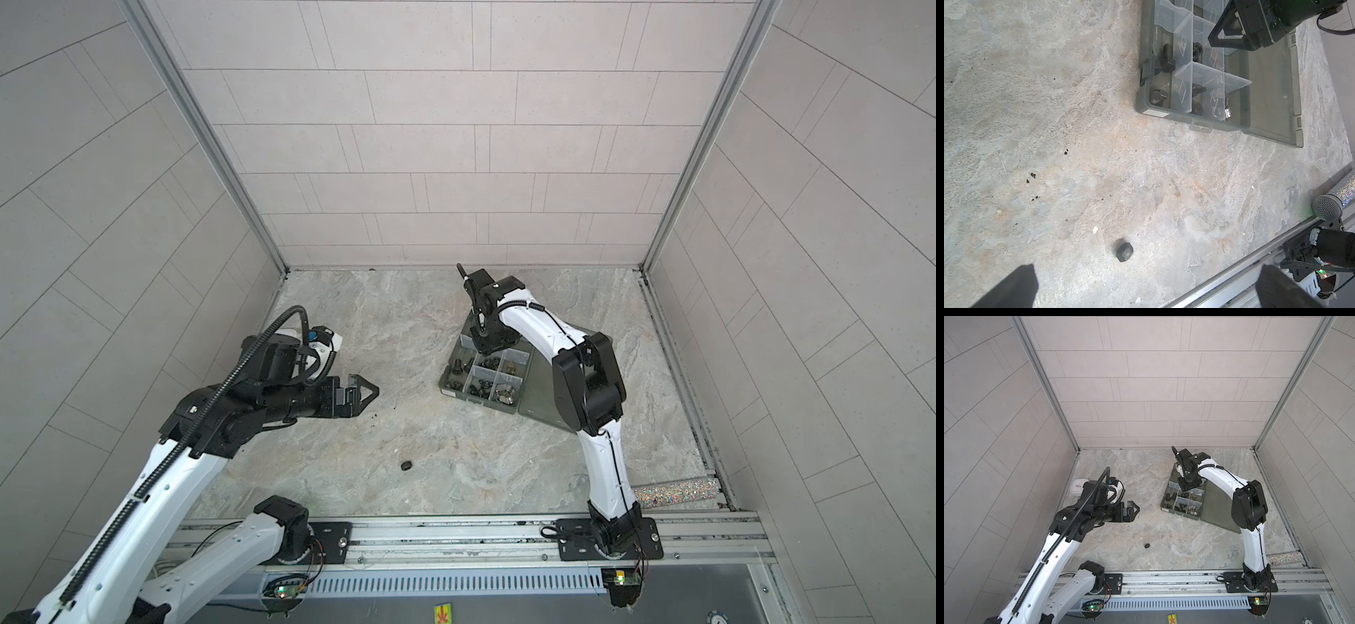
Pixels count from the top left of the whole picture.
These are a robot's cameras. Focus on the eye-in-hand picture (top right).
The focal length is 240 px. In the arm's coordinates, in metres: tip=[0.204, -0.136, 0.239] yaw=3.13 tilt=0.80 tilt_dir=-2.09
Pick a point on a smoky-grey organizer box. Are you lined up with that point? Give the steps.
Smoky-grey organizer box: pixel (1142, 99)
Where the gripper would land if lowered vertically: (1061, 221)
Gap right in the picture ≈ 0.094 m
Gap up in the picture ≈ 0.154 m
Picture right, in the arm's axes = (cos(yaw), sin(yaw)) = (cos(3.13), sin(3.13)) = (-1.000, 0.012)
Picture up, in the arm's axes = (-sin(yaw), cos(yaw)) = (-0.012, -1.000)
Move = gap right × picture right + gap up × picture up = 0.094 × (-1.000, 0.012) + 0.154 × (-0.012, -1.000) = (-0.096, -0.153) m
New position = tip + move = (0.204, -0.136) + (-0.096, -0.153) = (0.108, -0.289) m
Length of the move = √((-0.096)² + (-0.153)²) = 0.181 m
Lined up (within 0.02 m)? 0.181 ≥ 0.02, so no
